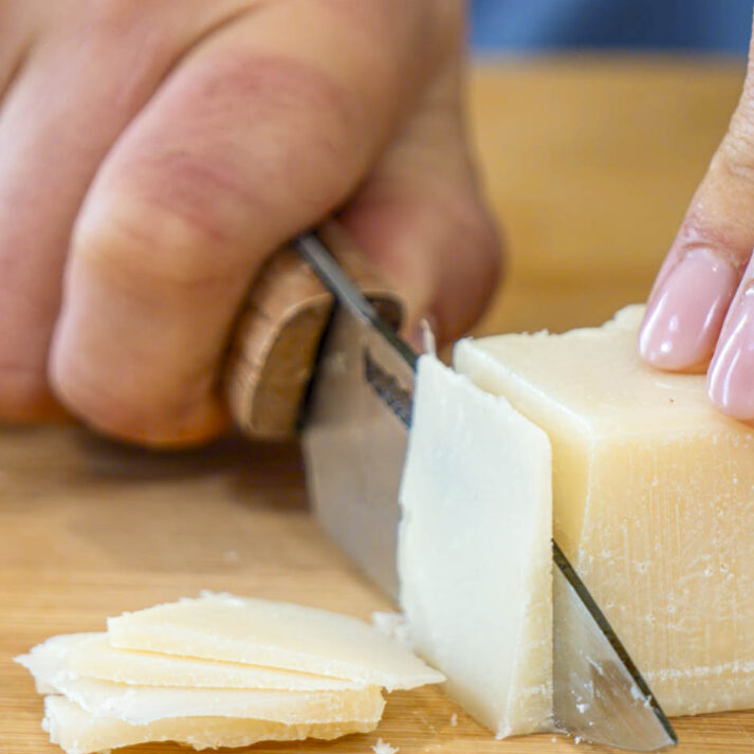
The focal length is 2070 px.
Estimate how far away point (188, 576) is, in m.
0.30
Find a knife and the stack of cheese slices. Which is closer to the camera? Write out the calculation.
Knife: pixel (365, 459), depth ≈ 29.4 cm
Stack of cheese slices: pixel (219, 677), depth ≈ 24.6 cm
Comparison: 24.6 < 29.4
Answer: stack of cheese slices
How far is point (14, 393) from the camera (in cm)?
33.8
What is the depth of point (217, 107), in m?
0.31
